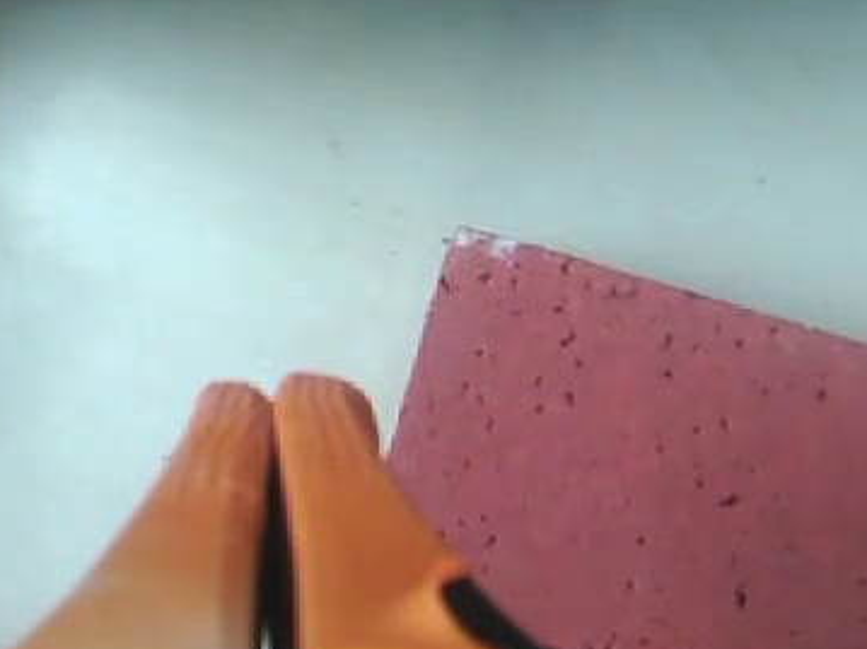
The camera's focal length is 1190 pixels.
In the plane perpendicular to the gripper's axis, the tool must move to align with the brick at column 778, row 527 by 74 millimeters to the right and 43 millimeters down.
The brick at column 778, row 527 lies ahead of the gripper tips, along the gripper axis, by 45 millimeters.
